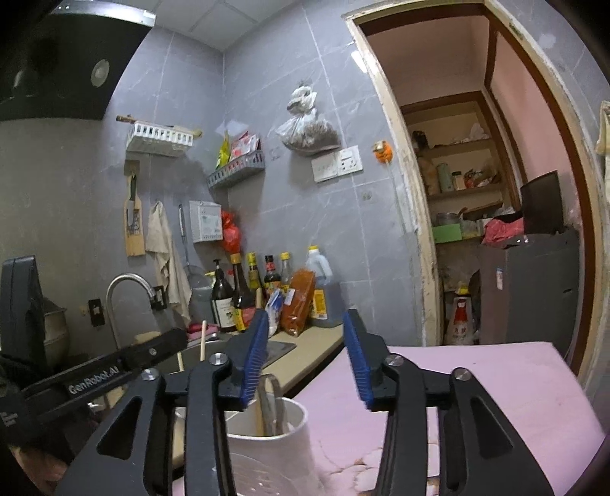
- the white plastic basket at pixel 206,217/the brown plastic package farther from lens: white plastic basket
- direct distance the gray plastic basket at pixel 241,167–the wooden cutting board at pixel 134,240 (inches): 18
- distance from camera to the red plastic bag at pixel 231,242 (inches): 36
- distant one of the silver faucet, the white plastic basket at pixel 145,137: white plastic basket
